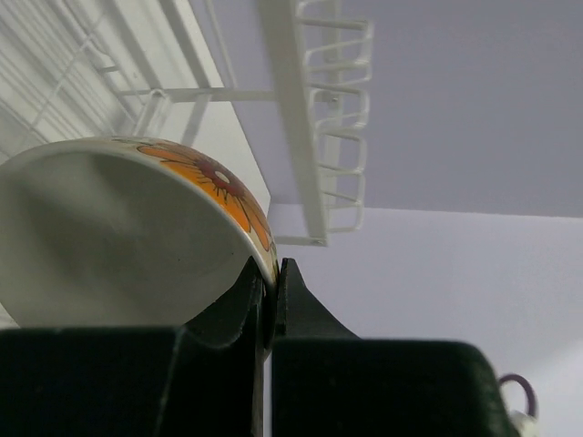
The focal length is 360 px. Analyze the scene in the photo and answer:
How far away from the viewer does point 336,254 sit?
96.8 centimetres

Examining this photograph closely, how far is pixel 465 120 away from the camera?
0.661 m

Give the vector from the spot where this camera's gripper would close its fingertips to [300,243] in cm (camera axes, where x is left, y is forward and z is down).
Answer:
(-1.4, 13.1, 0.0)

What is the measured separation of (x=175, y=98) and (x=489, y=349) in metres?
0.838

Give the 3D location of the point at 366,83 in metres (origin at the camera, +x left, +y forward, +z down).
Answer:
(-0.133, 0.620, -0.240)

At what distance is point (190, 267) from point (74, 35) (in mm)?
285

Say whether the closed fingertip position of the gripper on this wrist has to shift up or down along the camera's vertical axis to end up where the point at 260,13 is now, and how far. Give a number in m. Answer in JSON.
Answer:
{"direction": "up", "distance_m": 0.091}

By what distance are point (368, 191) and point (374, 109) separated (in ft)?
0.982

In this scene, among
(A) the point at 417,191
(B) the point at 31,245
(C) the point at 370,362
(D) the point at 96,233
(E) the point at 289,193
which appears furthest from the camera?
(E) the point at 289,193

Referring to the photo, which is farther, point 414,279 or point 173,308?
point 414,279

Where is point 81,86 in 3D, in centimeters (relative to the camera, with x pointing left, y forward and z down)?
(20.1, 33.9, -13.0)

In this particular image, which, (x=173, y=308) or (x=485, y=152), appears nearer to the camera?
(x=173, y=308)

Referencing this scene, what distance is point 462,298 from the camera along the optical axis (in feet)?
2.839

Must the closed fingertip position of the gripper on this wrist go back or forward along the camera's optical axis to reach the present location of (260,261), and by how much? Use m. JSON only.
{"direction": "back", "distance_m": 0.034}

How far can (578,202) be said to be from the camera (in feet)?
2.720

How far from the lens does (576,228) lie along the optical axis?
2.881 feet

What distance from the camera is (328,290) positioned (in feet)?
3.041

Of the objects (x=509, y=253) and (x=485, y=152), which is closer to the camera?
(x=485, y=152)

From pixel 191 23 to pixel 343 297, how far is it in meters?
0.686

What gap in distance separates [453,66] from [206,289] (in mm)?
561

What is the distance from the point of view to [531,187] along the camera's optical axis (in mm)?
805

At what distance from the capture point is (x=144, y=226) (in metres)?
0.174

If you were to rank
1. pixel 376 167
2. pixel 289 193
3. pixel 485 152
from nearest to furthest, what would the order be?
pixel 485 152 < pixel 376 167 < pixel 289 193

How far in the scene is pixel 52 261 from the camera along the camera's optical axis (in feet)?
0.500

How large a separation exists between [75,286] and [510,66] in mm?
642

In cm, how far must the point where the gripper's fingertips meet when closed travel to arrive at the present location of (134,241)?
7.6

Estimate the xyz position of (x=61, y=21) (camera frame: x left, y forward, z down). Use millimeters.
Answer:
(203, 314, -178)
